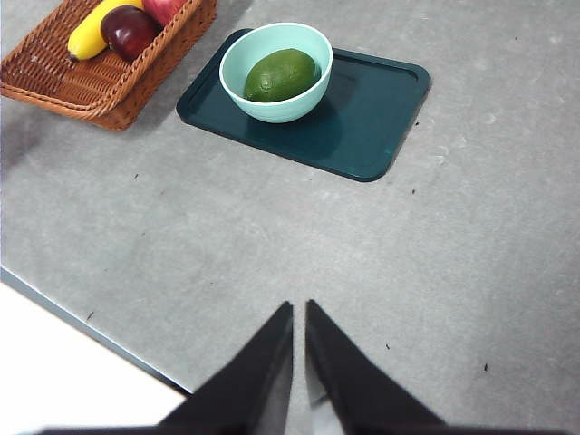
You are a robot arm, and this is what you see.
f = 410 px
Work out how far the teal bowl at (273, 111) is from pixel (268, 395). Reply in plain English.

0.36 m or so.

From this vantage point, how far off is pixel (120, 388)? Reply in plain English.

The depth is 0.35 m.

What depth would a depth sensor at the camera report for the teal bowl at (273, 111)? Reply in plain English.

0.41 m, roughly.

Between the dark tray at (381, 109) and pixel (177, 346), which is further from where the shot was taken? Reply in plain English.

The dark tray at (381, 109) is farther.

